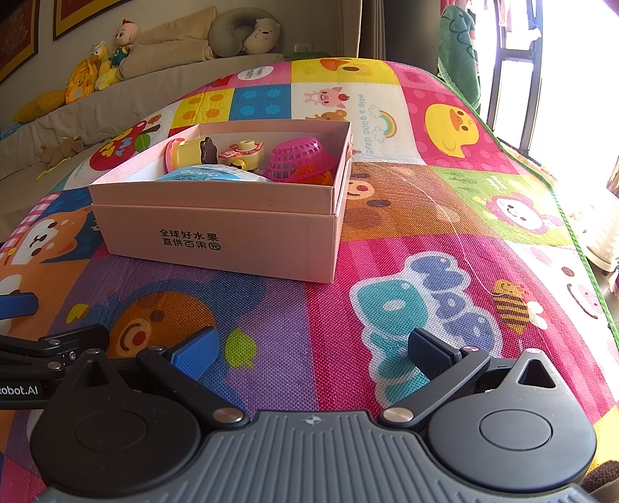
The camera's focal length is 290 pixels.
farther target (point (399, 285), point (236, 174)) = point (236, 174)
estimated depth of point (153, 272) (inches) = 8
further back: point (541, 198) or point (88, 334) = point (541, 198)
point (321, 14) depth estimate (inches) = 37
point (365, 317) observed depth (inches) = 7
